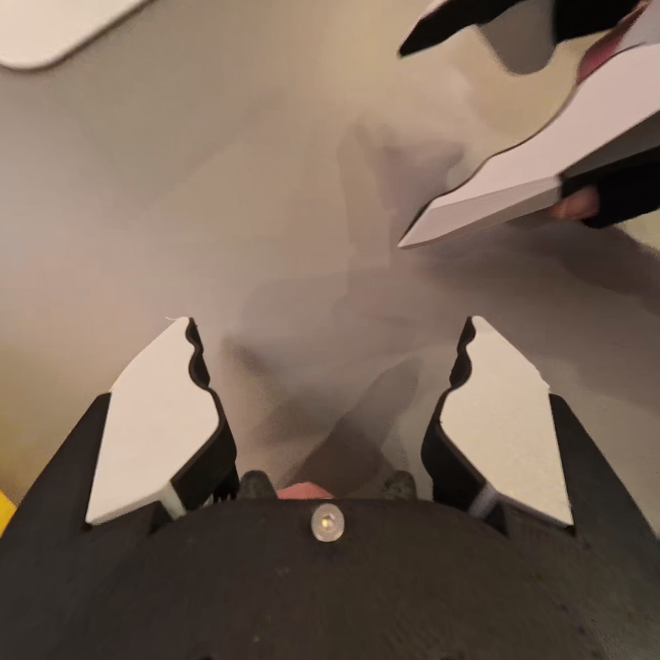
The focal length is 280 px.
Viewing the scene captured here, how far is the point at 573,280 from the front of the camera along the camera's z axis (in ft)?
0.556

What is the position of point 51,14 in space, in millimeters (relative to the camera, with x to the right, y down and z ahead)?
(-185, -210, 184)

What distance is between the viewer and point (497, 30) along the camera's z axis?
138mm

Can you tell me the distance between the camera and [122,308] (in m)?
0.156

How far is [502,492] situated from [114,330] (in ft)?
0.610

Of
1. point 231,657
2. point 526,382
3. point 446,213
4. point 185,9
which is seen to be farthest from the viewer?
point 185,9

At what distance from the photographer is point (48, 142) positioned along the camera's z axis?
0.565 feet

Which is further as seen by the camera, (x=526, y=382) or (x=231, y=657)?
(x=526, y=382)

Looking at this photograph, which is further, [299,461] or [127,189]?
[127,189]

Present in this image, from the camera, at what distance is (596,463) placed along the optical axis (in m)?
0.062

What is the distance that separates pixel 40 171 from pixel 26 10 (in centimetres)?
12.0

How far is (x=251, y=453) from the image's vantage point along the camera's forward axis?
146 mm

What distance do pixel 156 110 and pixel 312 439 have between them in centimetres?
22.7

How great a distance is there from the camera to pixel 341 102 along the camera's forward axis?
0.611ft

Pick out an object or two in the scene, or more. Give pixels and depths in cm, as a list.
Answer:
- bare grey-beige table (214,196): 17.1 cm

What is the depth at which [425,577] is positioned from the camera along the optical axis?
43 millimetres

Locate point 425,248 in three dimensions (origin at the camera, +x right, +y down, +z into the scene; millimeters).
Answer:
(59, -50, 170)

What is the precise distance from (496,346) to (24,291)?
240 millimetres
